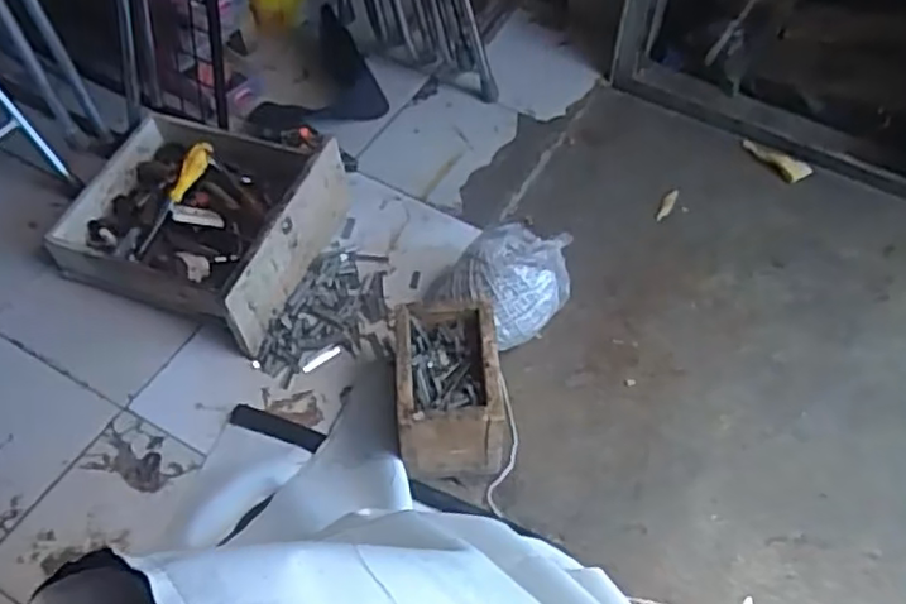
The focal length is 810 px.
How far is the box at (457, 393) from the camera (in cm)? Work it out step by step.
Edge pixels: (445, 303), (454, 480)
True size: about 25.4 cm
Size in the image = sqrt((454 - 445)^2 + (480 - 303)^2) = 177 px
Depth = focal length * true size / size in the image = 810 * 25.4 / 177 = 116.2 cm
